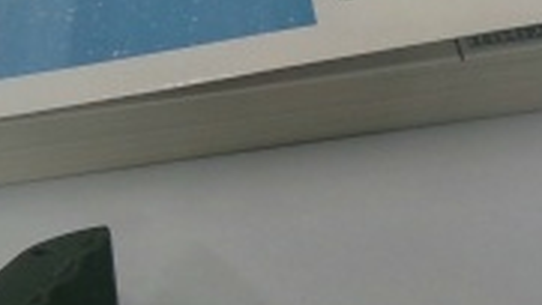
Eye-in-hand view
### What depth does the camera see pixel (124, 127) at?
It's roughly 10.8cm from the lens.

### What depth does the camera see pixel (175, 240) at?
It's roughly 11.1cm from the lens.

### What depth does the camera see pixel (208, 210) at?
It's roughly 11.3cm from the lens.

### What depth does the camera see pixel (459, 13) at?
It's roughly 10.2cm from the lens.

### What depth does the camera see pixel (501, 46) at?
It's roughly 10.3cm from the lens.

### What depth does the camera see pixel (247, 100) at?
It's roughly 10.6cm from the lens.

